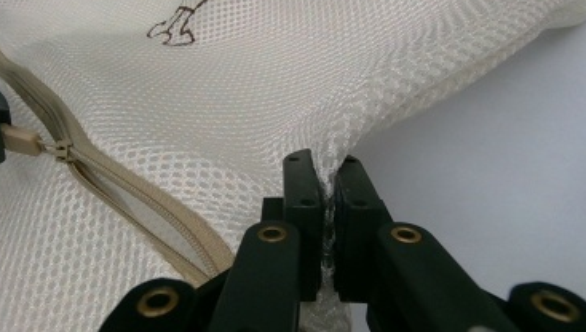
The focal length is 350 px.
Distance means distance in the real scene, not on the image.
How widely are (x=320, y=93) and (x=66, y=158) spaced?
0.357 feet

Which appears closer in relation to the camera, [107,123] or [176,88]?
[107,123]

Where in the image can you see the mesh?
[350,55]

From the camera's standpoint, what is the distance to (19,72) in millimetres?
175

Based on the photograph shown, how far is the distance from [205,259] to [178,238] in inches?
0.45

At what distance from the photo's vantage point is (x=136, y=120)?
13.8cm

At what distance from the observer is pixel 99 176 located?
0.114m

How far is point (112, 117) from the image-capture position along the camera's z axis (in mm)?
137

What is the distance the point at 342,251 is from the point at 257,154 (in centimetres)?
6.9

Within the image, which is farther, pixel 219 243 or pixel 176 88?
pixel 176 88

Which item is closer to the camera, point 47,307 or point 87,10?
point 47,307

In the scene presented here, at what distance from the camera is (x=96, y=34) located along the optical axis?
0.720 feet

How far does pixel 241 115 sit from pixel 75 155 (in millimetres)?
70

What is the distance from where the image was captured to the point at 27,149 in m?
0.117

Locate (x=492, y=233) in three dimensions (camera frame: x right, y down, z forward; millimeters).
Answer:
(78, 27, 136)

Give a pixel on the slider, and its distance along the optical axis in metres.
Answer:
[58,149], 0.124 metres

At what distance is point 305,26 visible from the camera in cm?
18.9

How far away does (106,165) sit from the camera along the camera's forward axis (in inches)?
4.39

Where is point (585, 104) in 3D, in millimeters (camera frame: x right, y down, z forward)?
(137, -29, 163)
